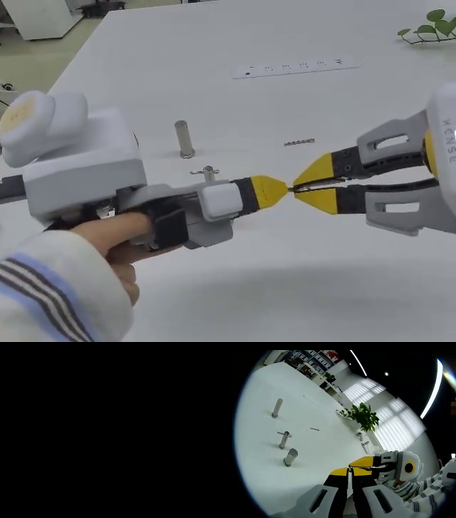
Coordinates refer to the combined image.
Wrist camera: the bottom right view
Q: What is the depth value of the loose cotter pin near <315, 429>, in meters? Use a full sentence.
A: The camera sees the loose cotter pin near <315, 429> at a depth of 0.32 meters.
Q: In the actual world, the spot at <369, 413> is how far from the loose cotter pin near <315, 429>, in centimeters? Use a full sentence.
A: A straight line from the spot at <369, 413> to the loose cotter pin near <315, 429> would be 73 centimeters long.
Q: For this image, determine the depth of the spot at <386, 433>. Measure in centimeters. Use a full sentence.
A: The estimated depth of the spot at <386, 433> from the camera is 228 centimeters.
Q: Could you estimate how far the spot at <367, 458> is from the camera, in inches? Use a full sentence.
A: The distance between the lens and the spot at <367, 458> is 6 inches.
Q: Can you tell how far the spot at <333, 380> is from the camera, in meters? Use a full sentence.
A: The spot at <333, 380> appears at a camera distance of 2.80 meters.
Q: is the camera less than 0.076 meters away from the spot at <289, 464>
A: No
